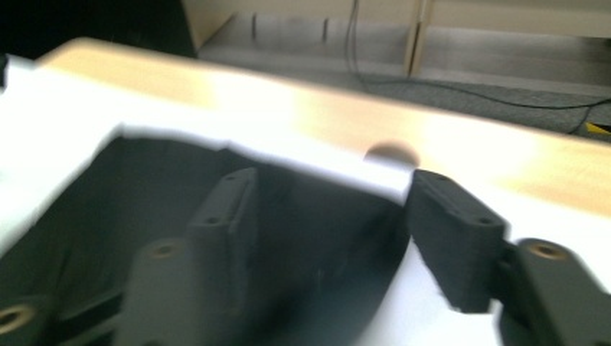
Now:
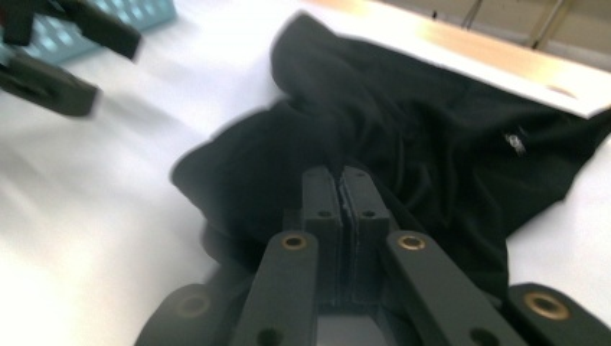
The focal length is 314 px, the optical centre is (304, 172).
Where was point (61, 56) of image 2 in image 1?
out of view
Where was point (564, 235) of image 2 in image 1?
out of view
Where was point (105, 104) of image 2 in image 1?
out of view
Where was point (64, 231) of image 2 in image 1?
out of view
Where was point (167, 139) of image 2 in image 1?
out of view
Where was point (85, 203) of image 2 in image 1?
out of view
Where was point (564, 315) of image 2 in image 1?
on the gripper
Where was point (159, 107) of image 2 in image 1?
out of view
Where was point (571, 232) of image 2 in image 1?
out of view
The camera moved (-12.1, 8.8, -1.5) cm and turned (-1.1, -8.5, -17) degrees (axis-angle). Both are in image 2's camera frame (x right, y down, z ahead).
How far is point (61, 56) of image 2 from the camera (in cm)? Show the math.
In image 1: out of view, so can't triangulate
Depth by eye: about 30.4 cm
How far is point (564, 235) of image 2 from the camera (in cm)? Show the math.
In image 1: out of view, so can't triangulate
Depth by eye: about 18.1 cm
